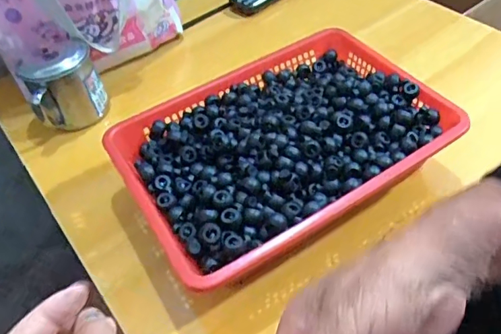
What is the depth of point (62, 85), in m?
0.552
